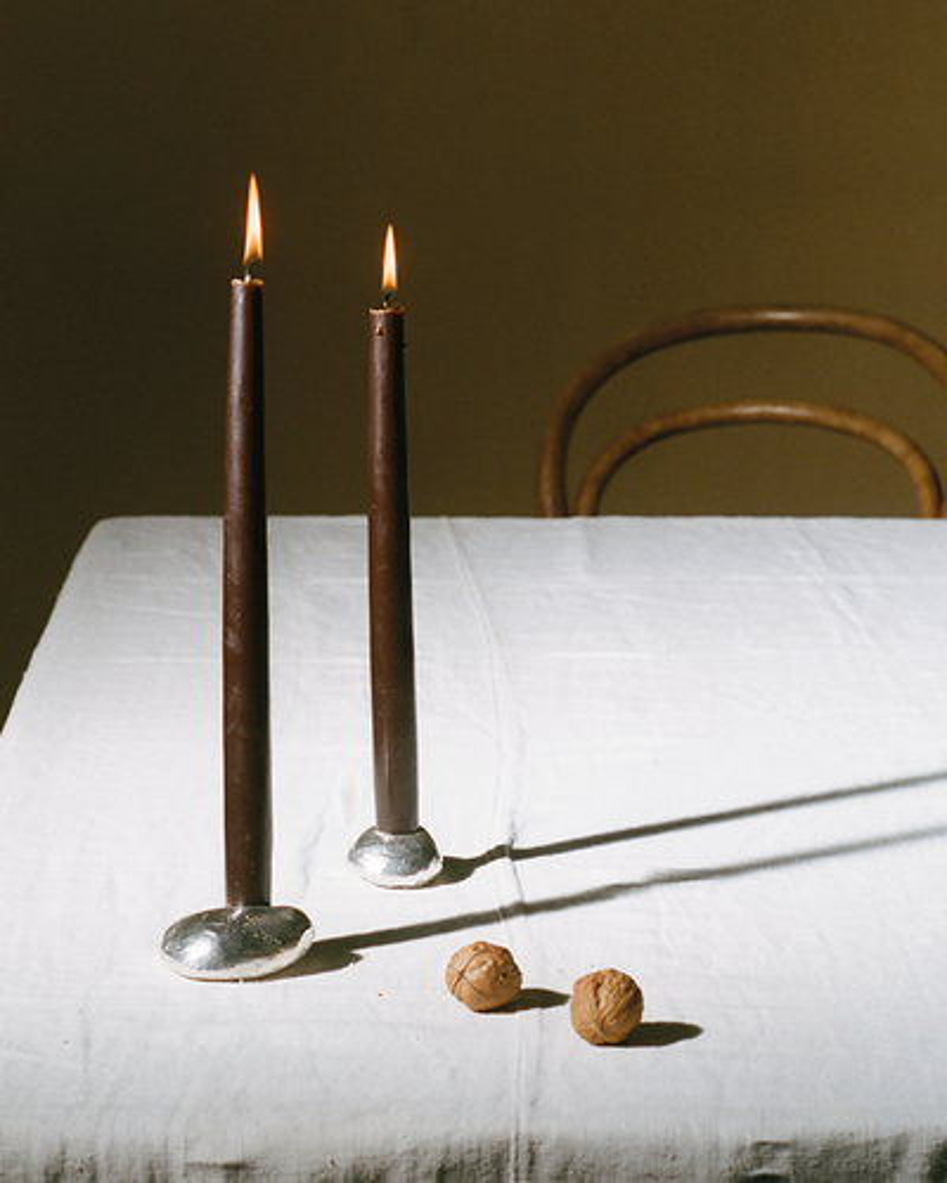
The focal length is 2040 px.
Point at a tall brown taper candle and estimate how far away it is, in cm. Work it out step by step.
Pixel: (245, 590)
Opposite edges: (245, 902), (252, 178)
Apparent span = sqrt((252 - 245)^2 + (902 - 178)^2) = 724 px
True span ≈ 33.7 cm
Depth = focal length * true span / apparent span = 2040 * 33.7 / 724 = 95.0 cm
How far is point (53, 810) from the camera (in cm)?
116.1
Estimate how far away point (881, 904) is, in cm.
106.6
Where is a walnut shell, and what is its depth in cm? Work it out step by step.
Pixel: (484, 975)
Opposite edges: (448, 968), (522, 983)
Apparent span = sqrt((522 - 448)^2 + (983 - 968)^2) = 76 px
True span ≈ 3.4 cm
Depth = focal length * true span / apparent span = 2040 * 3.4 / 76 = 91.3 cm
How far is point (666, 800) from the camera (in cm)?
121.0
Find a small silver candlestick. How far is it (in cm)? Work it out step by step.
Pixel: (237, 942)
Opposite edges: (162, 952), (311, 933)
Apparent span = sqrt((311 - 162)^2 + (952 - 933)^2) = 150 px
True span ≈ 7.1 cm
Depth = focal length * true span / apparent span = 2040 * 7.1 / 150 = 96.6 cm
